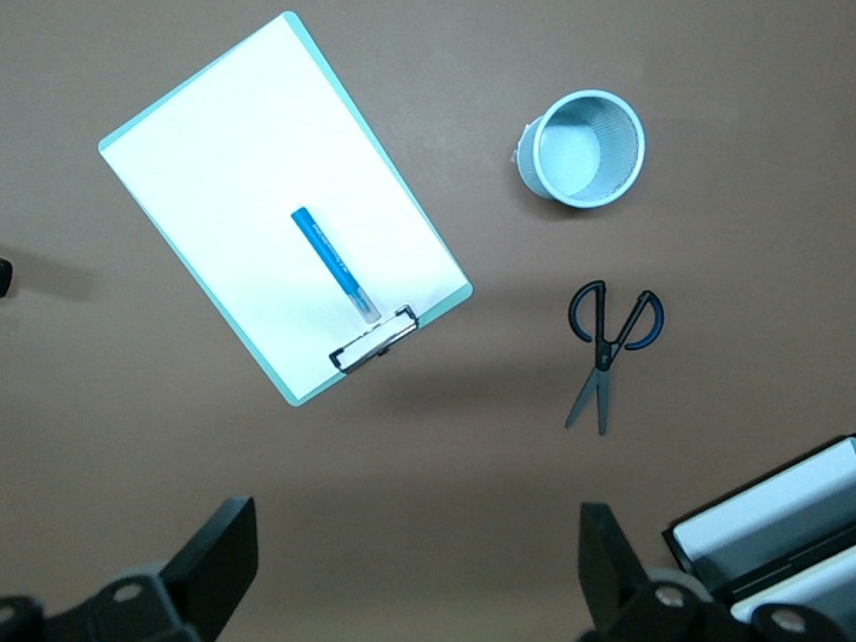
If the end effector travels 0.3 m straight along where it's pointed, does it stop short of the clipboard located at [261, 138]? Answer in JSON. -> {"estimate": true}
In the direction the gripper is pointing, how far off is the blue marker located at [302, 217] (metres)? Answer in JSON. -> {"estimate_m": 0.368}
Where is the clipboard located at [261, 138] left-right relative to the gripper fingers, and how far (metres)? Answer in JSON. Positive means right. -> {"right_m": -0.171}
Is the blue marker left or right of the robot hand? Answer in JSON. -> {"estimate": "left"}
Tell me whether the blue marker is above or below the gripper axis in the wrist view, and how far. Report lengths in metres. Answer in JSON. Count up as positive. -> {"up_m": 0.110}
